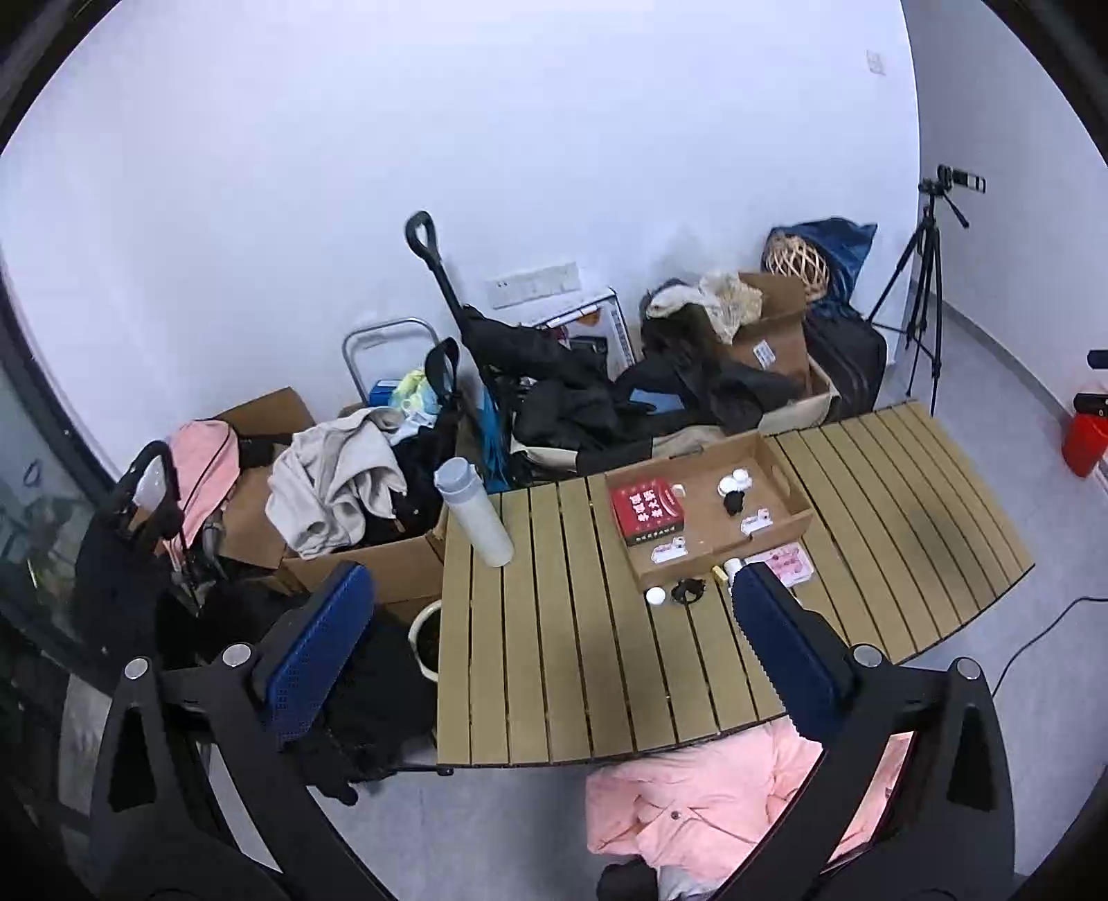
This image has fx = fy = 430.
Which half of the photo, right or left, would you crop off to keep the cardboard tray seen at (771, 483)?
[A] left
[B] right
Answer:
[A] left
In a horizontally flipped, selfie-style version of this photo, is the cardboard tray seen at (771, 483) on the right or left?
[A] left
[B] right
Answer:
[A] left
